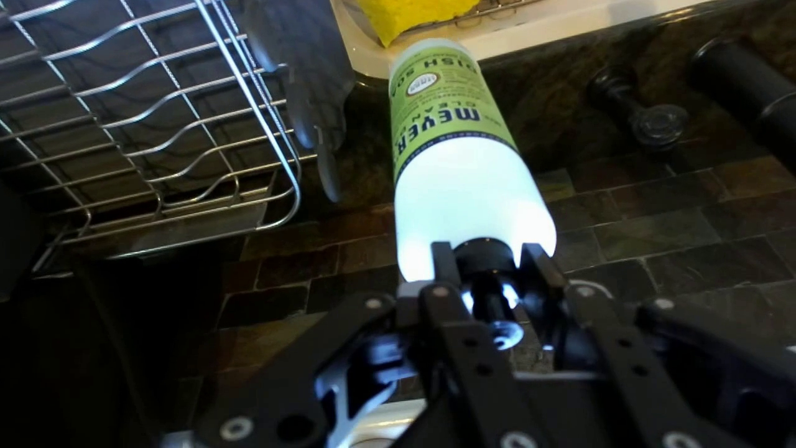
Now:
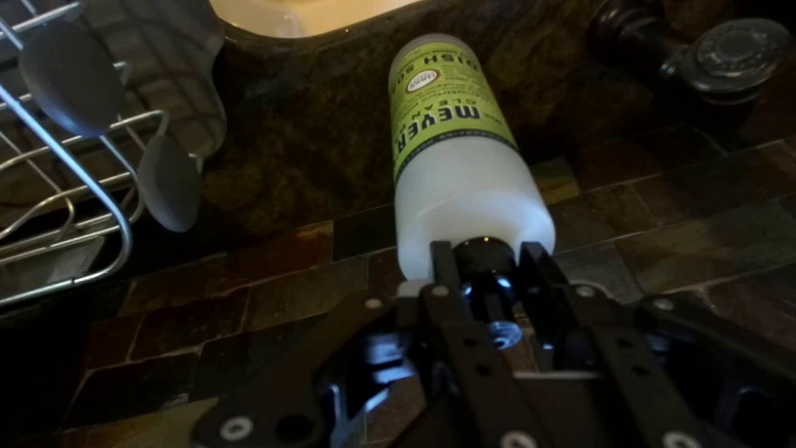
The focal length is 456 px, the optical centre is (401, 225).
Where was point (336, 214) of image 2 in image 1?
hidden
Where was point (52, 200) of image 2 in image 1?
[228, 176]
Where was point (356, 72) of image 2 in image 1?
hidden
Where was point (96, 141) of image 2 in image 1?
[264, 141]
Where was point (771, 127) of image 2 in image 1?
[707, 158]
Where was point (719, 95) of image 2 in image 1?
[651, 146]
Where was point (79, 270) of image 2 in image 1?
[256, 222]
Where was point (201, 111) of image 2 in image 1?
[330, 125]
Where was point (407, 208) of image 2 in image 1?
moved
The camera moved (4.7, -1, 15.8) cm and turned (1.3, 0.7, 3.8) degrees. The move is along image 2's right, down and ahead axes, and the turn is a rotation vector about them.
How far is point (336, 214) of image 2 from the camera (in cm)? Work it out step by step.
Match in image 1: hidden, so can't triangulate
Depth by eye ≈ 39.6 cm
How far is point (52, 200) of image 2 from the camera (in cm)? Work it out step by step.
Match in image 1: (228, 176)
Lens distortion: small
Corrected for the turn = (228, 176) rotated by (-1.3, -0.7, -3.8) degrees = (219, 198)
Parallax in x = 219 − 52 = 167 px
Pixels from centre = 219 − 401 = -182 px
Depth = (focal length × move right − pixels from centre × move ahead) / parallax = (456 × 4.7 − (-182) × 15.8) / 167 = (2143.2 − (-2875.6)) / 167 = 5018.8 / 167 = 30.1 cm
